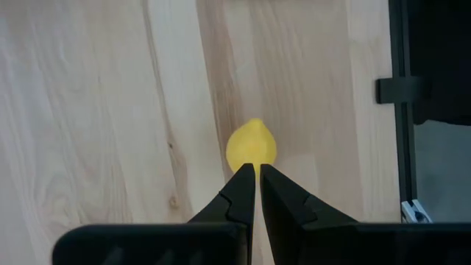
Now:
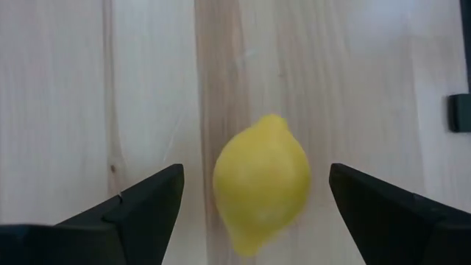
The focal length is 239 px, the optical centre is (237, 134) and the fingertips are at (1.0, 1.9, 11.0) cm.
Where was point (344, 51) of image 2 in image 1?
[301, 60]
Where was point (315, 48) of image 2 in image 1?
[281, 62]
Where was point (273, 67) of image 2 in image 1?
[255, 77]
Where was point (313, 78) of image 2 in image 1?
[281, 82]
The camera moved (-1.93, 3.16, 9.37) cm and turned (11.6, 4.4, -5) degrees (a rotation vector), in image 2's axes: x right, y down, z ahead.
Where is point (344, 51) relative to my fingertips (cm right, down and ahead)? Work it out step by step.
Match in image 1: (301, 60)
Lens distortion: small
Corrected for the turn = (301, 60) rotated by (-11.6, -4.4, 5) degrees = (283, 116)
Parallax in y = 116 − 51 = 65 px
Pixels from centre = 116 − 134 = -18 px
Depth = (focal length × move down − pixels from centre × move ahead) ÷ parallax = (239 × 3.16 − (-18) × 9.37) ÷ 65 = (755.24 − (-168.66)) ÷ 65 = 923.9 ÷ 65 = 14.2 cm
Right of the camera = (x − centre x) × depth ÷ focal length = (344 − 237) × 14.2 ÷ 239 = 6.4 cm
Down from the camera = (y − centre y) × depth ÷ focal length = (51 − 134) × 14.2 ÷ 239 = -4.9 cm
From the fingertips = (right, down, depth) − fingertips = (6.4, -4.9, 14.2) − (1.0, 1.9, 11.0) = (5.4, -6.8, 3.2) cm
Between the fingers? no
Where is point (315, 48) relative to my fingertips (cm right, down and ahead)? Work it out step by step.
Match in image 1: (281, 62)
Lens distortion: small
Corrected for the turn = (281, 62) rotated by (-11.6, -4.4, 5) degrees = (265, 116)
Parallax in y = 116 − 48 = 68 px
Pixels from centre = 116 − 134 = -18 px
Depth = (focal length × move down − pixels from centre × move ahead) ÷ parallax = (239 × 3.16 − (-18) × 9.37) ÷ 68 = (755.24 − (-168.66)) ÷ 68 = 923.9 ÷ 68 = 13.6 cm
Right of the camera = (x − centre x) × depth ÷ focal length = (315 − 237) × 13.6 ÷ 239 = 4.4 cm
Down from the camera = (y − centre y) × depth ÷ focal length = (48 − 134) × 13.6 ÷ 239 = -4.9 cm
From the fingertips = (right, down, depth) − fingertips = (4.4, -4.9, 13.6) − (1.0, 1.9, 11.0) = (3.4, -6.8, 2.6) cm
Between the fingers? no
